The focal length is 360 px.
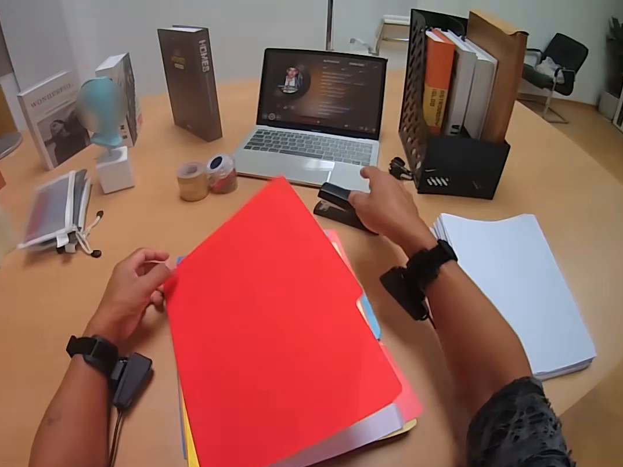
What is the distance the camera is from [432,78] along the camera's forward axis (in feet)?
2.019

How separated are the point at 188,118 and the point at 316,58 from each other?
0.349 meters

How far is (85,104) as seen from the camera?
2.055ft

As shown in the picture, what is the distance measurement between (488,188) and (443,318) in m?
0.418

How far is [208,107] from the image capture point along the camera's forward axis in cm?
76.3

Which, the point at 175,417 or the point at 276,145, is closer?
the point at 175,417

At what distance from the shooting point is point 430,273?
0.379 m

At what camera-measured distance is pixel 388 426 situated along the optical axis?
0.325m

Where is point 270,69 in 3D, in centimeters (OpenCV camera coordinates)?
(-9.0, -40.8, 82.0)

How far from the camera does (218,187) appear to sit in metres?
0.641

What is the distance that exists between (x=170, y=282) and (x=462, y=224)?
46.2cm

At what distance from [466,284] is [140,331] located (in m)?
0.408

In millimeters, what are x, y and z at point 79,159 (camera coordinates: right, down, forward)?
(-561, -189, 729)

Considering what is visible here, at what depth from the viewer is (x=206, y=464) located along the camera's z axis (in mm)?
278

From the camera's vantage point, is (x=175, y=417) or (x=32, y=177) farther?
(x=32, y=177)

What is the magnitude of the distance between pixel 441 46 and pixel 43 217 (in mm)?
796

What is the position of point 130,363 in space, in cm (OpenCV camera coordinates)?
(-20.5, 15.3, 35.6)

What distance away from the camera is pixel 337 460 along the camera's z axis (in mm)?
322

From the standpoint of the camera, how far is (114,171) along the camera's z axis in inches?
24.44

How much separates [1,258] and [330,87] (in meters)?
0.807

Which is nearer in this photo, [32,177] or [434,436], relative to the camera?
[434,436]
